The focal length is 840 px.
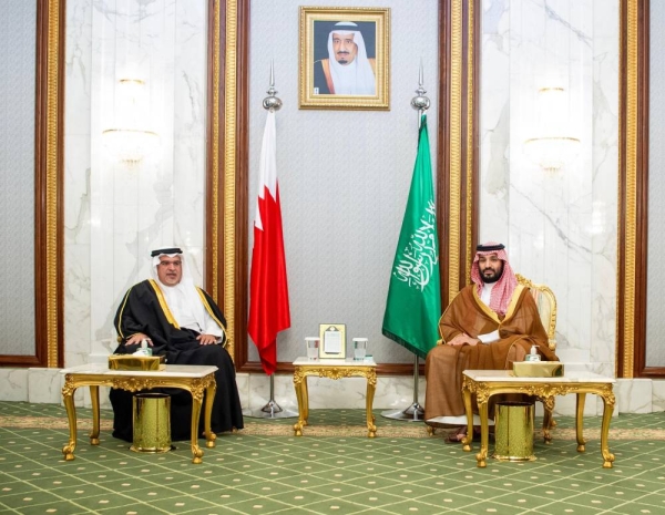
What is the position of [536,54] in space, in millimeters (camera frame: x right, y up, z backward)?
(1691, 1677, -6918)

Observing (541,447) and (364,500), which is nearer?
(364,500)

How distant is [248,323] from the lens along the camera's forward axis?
6.86m

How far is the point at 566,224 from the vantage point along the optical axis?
6.82 m

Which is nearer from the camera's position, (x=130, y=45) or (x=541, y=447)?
(x=541, y=447)

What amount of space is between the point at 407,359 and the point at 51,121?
3659 millimetres

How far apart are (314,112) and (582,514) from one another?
438 cm

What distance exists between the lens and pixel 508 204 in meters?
6.89

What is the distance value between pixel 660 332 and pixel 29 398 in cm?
540

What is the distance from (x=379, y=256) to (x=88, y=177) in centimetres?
257

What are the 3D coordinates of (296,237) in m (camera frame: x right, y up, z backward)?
(-0.31, 0.17, -7.17)

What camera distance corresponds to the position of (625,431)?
600 cm

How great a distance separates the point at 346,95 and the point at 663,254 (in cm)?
299

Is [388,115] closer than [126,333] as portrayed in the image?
No

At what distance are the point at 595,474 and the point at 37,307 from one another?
485 cm

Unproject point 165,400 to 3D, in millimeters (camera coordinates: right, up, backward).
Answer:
(-1017, -871, -5098)

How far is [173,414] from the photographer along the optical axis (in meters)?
5.59

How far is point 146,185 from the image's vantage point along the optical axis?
22.8ft

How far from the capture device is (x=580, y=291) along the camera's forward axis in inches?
268

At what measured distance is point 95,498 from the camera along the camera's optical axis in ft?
12.9

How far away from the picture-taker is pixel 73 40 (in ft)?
23.5

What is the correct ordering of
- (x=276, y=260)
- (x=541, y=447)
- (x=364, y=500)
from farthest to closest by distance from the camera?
(x=276, y=260) > (x=541, y=447) > (x=364, y=500)

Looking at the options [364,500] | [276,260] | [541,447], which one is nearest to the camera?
[364,500]
